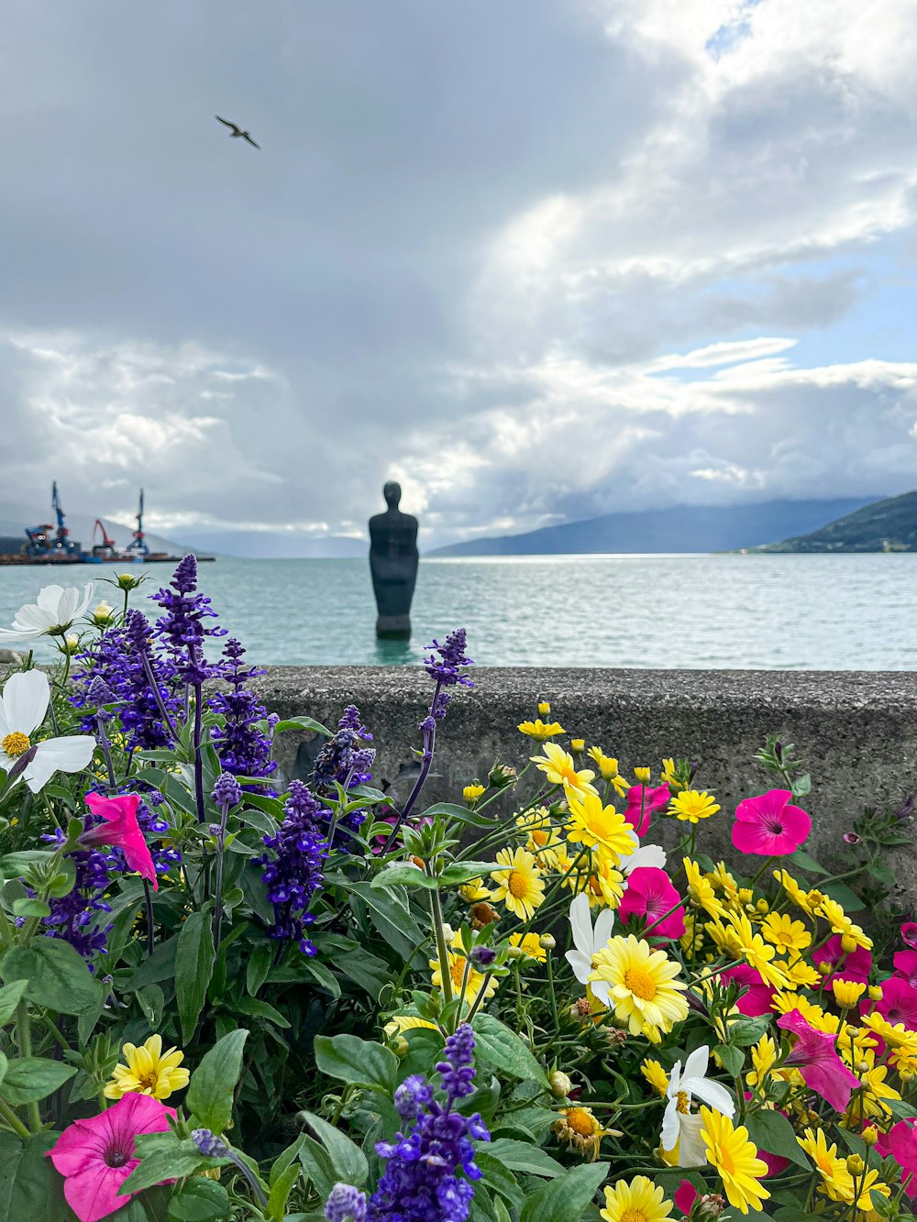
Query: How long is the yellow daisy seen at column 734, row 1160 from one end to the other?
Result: Roughly 4.9 cm
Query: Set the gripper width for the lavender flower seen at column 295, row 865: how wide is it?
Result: Roughly 3.2 cm
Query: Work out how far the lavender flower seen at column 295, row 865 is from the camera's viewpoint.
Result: Roughly 42.9 cm
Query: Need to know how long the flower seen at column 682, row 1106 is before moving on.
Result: Roughly 5.6 cm
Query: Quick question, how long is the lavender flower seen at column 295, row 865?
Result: Roughly 7.5 cm
